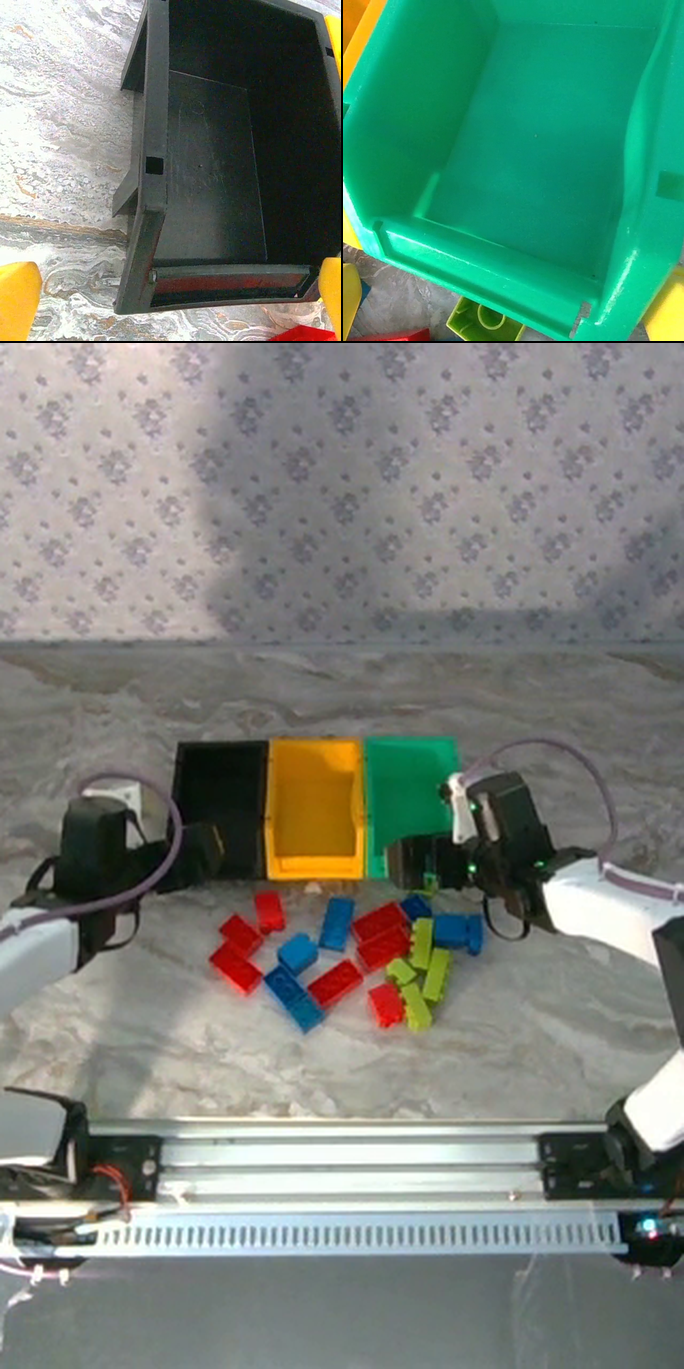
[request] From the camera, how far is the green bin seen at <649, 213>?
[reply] 6.8 cm
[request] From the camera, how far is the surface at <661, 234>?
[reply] 6.7 cm
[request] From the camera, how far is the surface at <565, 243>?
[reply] 14.3 cm
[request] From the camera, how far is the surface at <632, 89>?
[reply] 15.7 cm
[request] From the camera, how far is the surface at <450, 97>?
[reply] 15.8 cm
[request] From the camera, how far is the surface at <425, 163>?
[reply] 15.1 cm
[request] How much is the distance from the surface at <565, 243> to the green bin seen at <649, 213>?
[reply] 7.9 cm
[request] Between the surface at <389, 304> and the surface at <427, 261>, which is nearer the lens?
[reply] the surface at <427, 261>
